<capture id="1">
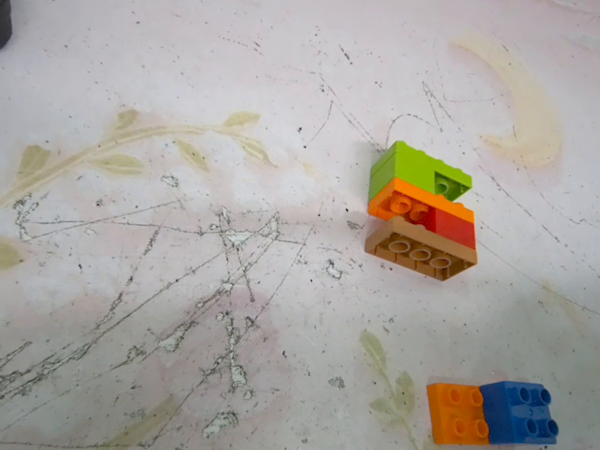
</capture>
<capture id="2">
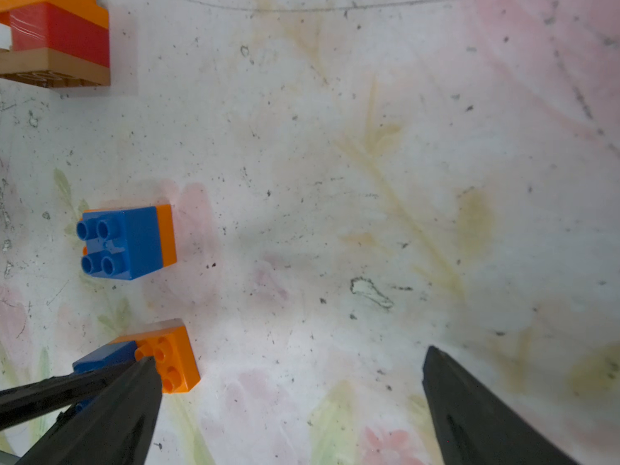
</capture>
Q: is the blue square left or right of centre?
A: left
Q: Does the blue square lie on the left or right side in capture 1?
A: right
